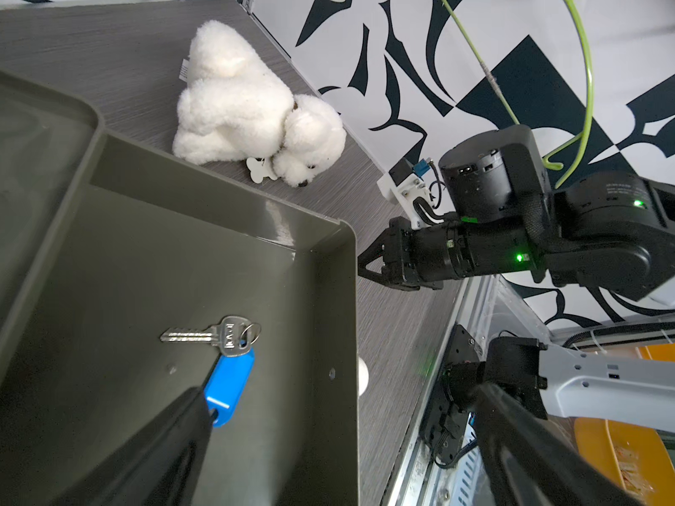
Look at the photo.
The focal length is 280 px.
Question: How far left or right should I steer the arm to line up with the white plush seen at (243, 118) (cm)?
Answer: left: 11.2

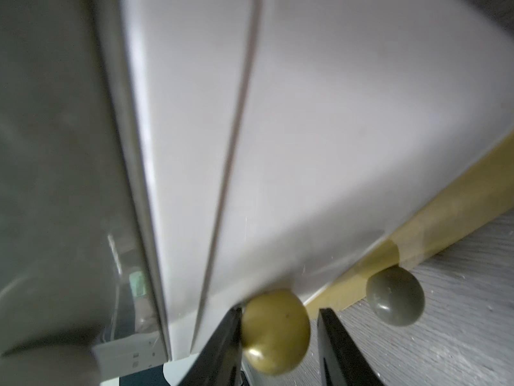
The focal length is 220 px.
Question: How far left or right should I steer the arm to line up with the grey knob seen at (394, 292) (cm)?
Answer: right: 5.4

